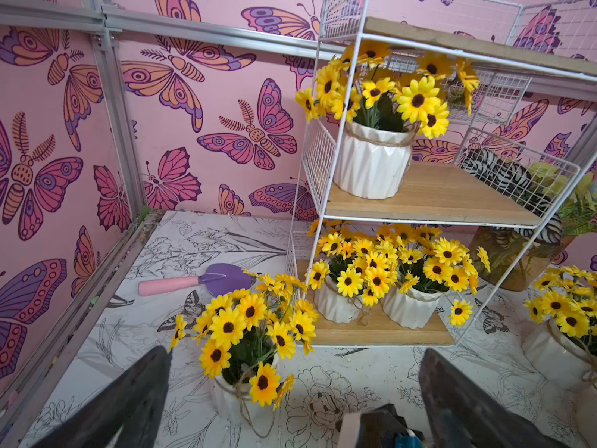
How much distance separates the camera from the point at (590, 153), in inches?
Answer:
about 27.3in
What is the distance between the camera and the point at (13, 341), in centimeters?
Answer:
about 36.5cm
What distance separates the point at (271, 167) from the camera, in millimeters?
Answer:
about 677mm
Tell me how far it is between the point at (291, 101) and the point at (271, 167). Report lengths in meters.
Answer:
about 0.165m
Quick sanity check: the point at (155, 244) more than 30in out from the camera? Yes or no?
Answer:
no
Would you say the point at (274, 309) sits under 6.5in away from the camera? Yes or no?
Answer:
no
